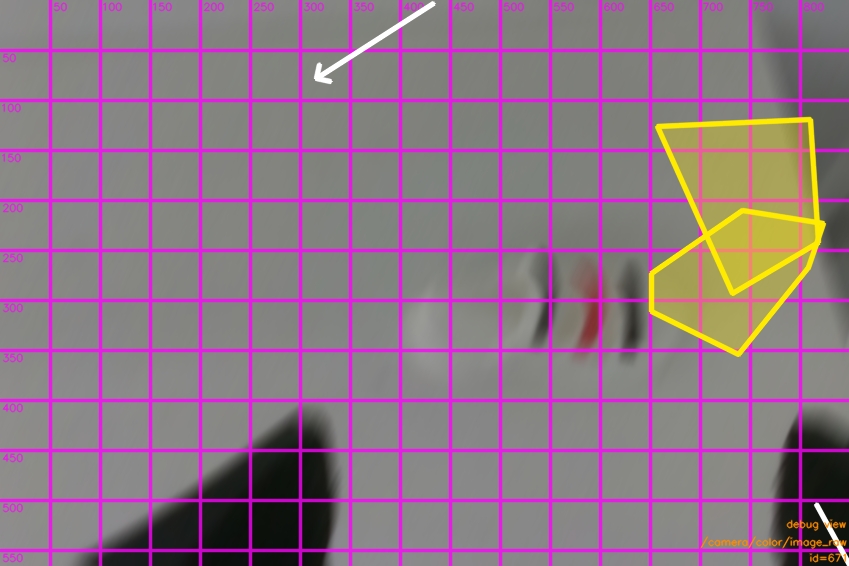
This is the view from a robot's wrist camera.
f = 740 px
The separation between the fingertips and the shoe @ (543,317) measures 217 millimetres.
